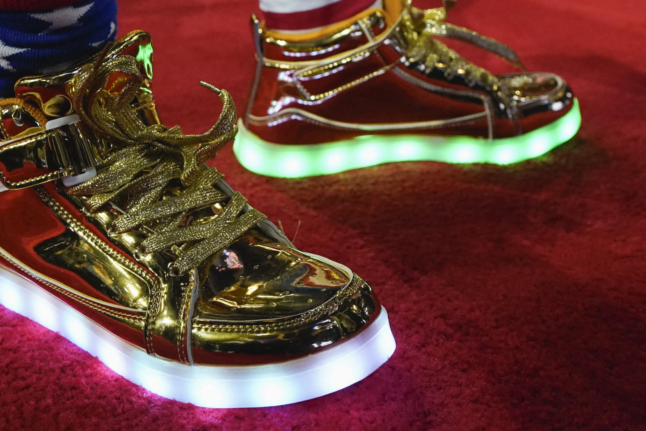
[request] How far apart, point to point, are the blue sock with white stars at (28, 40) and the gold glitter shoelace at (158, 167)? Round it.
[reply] ~10 cm.
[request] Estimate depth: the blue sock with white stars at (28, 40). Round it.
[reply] ~47 cm.
